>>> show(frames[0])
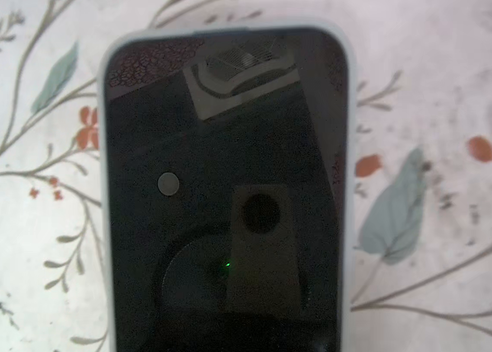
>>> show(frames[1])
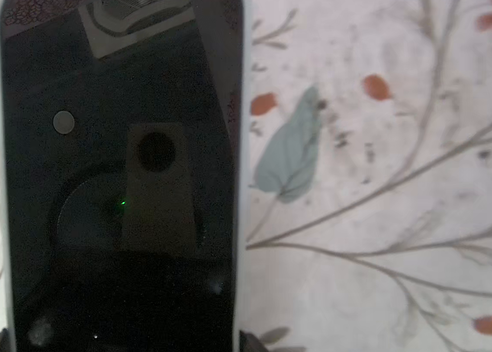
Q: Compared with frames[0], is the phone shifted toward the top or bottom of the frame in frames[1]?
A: Top.
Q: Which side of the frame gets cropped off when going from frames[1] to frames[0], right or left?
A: Right.
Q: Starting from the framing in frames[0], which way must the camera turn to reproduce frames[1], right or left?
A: Right.
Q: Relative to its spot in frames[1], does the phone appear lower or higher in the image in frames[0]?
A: Lower.
